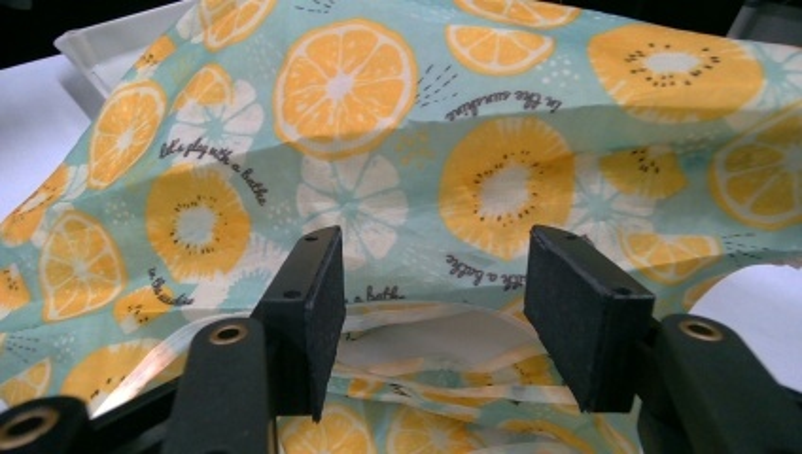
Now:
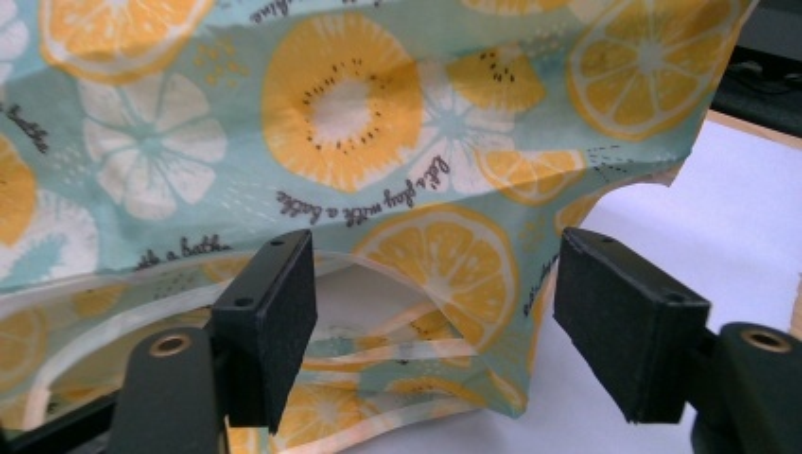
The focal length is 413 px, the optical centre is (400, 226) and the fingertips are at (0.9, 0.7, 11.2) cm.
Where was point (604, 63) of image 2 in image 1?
[748, 161]
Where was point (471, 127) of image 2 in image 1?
[616, 211]
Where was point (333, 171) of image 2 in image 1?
[494, 240]
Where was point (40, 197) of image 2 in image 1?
[252, 238]
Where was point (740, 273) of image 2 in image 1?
out of view
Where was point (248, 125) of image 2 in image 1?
[427, 197]
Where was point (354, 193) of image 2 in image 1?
[511, 262]
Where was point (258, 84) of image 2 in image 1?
[440, 165]
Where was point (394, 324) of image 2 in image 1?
[498, 363]
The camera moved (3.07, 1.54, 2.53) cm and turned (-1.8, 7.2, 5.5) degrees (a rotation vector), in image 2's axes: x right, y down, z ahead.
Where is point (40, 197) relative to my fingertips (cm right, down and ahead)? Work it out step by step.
Match in image 1: (252, 238)
Lens distortion: small
Without the rotation = (252, 238) rotated by (1.8, -7.2, -5.5) degrees = (192, 243)
Shift in x = 192 − 40 = 152 px
Pixels from centre = 192 − 400 = -208 px
Depth = (focal length × move right − pixels from centre × move ahead) / shift = (413 × 3.07 − (-208) × 2.53) / 152 = (1267.91 − (-526.24)) / 152 = 1794.15 / 152 = 11.8 cm
Right of the camera = (x − centre x) × depth / focal length = (40 − 400) × 11.8 / 413 = -10.3 cm
Down from the camera = (y − centre y) × depth / focal length = (197 − 226) × 11.8 / 413 = -0.8 cm
From the fingertips = (right, down, depth) − fingertips = (-10.3, -0.8, 11.8) − (0.9, 0.7, 11.2) = (-11.2, -1.5, 0.6) cm
Would closing now pinch that exact spot? no
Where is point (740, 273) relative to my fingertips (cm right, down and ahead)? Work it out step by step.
Match in image 1: out of view, so can't triangulate
Estimated depth ≈ 22.3 cm
Right of the camera ≈ 18.6 cm
Down from the camera ≈ 2.6 cm
From the fingertips = (right, down, depth) − fingertips = (18.6, 2.6, 22.3) − (0.9, 0.7, 11.2) = (17.7, 1.9, 11.1) cm
Would closing now pinch that exact spot? no
